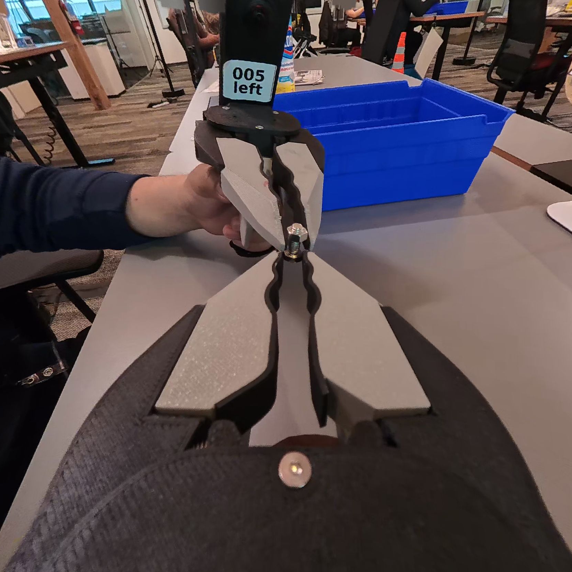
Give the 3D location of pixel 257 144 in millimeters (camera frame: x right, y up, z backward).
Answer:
(-21, 107, -205)

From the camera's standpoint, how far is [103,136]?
332.7 centimetres

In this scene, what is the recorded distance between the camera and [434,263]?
0.935 ft

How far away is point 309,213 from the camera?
0.487 feet

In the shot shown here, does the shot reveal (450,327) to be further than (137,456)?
Yes

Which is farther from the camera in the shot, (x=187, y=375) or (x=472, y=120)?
(x=472, y=120)

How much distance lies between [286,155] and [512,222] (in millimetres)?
303

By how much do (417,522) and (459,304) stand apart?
244 millimetres

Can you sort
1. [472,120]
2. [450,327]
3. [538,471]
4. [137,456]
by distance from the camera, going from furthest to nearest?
[472,120]
[450,327]
[538,471]
[137,456]

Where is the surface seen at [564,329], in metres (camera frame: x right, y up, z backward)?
(0.227, -0.035, -0.218)

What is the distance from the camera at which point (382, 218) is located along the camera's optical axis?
1.149ft

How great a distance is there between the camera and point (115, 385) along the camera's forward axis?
2.79 inches

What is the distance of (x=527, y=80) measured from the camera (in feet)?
6.536

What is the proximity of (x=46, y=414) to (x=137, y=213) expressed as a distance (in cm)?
23.6

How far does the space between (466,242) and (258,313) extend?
11.99 inches

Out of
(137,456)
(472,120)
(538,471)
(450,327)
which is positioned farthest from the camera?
(472,120)

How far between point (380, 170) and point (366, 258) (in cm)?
11.6

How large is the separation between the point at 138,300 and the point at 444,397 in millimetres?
289

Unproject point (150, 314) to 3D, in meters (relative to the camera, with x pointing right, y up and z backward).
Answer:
(-0.129, -0.026, -0.271)

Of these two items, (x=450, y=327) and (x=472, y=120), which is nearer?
(x=450, y=327)

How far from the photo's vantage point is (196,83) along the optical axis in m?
3.105

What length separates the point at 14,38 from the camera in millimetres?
1807

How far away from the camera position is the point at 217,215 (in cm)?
27.4
